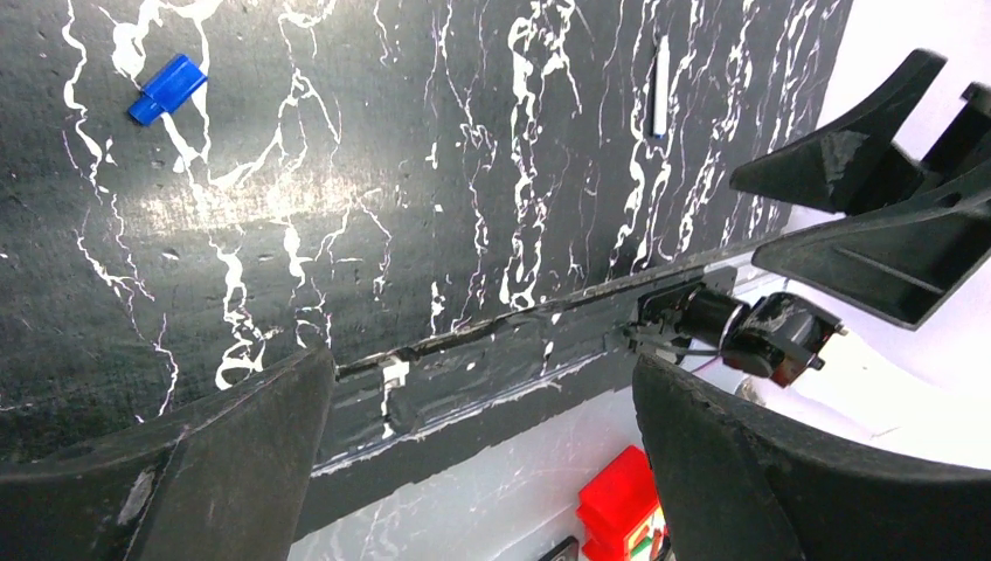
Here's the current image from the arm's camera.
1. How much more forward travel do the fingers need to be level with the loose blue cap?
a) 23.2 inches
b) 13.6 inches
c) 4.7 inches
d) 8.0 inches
c) 4.7 inches
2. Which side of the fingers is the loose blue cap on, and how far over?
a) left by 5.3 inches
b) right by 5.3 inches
a) left by 5.3 inches
